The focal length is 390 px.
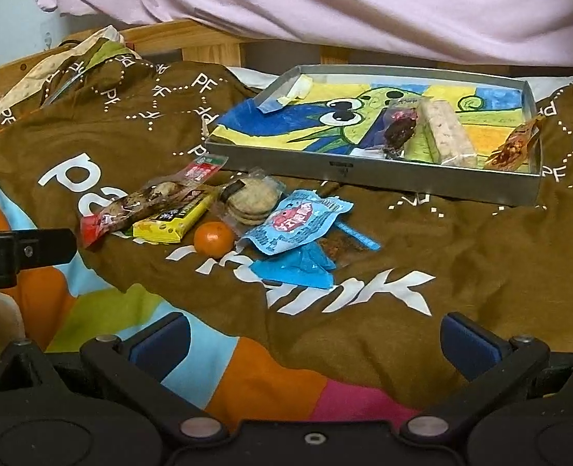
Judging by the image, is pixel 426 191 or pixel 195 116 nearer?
pixel 426 191

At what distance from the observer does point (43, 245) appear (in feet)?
0.51

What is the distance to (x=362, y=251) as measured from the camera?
0.30m

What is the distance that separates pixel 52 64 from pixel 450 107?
0.60 metres

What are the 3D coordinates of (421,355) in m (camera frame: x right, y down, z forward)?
(0.068, 0.063, 0.181)

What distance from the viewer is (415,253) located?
0.28 metres

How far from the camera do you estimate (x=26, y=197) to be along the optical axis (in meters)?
0.33

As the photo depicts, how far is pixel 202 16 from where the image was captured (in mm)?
579

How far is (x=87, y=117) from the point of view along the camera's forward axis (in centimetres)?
47.1

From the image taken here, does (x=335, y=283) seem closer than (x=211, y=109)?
Yes

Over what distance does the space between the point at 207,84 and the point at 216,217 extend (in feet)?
0.95

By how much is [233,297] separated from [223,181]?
212mm

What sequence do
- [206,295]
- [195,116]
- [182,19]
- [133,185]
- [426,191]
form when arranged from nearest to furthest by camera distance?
[206,295] → [426,191] → [133,185] → [195,116] → [182,19]

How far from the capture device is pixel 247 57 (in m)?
0.62

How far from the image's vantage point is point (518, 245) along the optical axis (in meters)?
0.23

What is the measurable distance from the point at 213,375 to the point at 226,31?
58.1cm

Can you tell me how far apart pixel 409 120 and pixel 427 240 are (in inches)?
6.09

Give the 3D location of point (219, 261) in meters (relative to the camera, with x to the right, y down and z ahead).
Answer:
(-0.053, 0.022, 0.303)

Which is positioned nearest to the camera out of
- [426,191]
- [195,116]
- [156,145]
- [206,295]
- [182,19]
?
[206,295]

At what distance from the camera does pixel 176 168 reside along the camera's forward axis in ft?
1.46

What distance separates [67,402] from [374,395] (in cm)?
14.3

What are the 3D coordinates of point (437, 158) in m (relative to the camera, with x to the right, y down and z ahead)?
(0.142, -0.070, 0.344)

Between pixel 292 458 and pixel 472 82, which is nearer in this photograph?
pixel 292 458
